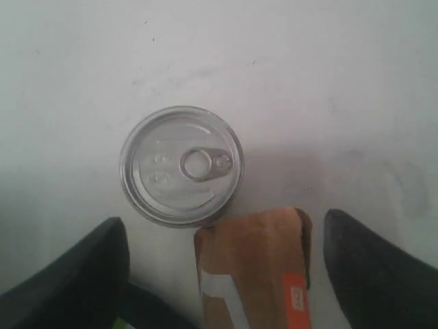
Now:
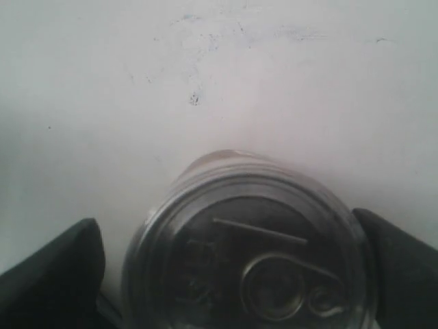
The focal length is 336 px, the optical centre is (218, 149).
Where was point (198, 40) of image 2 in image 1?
[145, 93]
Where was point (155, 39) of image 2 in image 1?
[118, 100]
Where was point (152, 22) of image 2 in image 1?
[114, 91]
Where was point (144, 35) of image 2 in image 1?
[111, 100]
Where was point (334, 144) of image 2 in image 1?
[250, 128]
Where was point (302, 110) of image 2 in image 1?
[223, 114]
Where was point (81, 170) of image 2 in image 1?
[89, 194]
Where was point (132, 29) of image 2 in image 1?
[102, 99]
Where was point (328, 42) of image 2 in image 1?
[225, 72]
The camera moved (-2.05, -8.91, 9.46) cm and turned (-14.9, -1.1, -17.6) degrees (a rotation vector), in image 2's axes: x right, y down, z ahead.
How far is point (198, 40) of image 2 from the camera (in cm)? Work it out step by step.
Match in image 1: (145, 93)
Lens distortion: small
Corrected for the turn = (145, 93) rotated by (14.9, 1.1, 17.6) degrees = (182, -22)
Disparity in y = -22 − 40 = -62 px
Pixels from centre = -22 − 149 = -171 px
Depth = (focal length × move down − pixels from centre × move ahead) ÷ disparity = (336 × (-8.91) − (-171) × 9.46) ÷ (-62) = (-2993.76 − (-1617.66)) ÷ (-62) = -1376.1 ÷ (-62) = 22.2 cm
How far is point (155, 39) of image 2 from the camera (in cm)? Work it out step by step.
Match in image 1: (118, 100)
Lens distortion: small
Corrected for the turn = (118, 100) rotated by (14.9, 1.1, 17.6) degrees = (152, -24)
Disparity in y = -24 − 39 = -63 px
Pixels from centre = -24 − 149 = -173 px
Depth = (focal length × move down − pixels from centre × move ahead) ÷ disparity = (336 × (-8.91) − (-173) × 9.46) ÷ (-63) = (-2993.76 − (-1636.58)) ÷ (-63) = -1357.18 ÷ (-63) = 21.5 cm
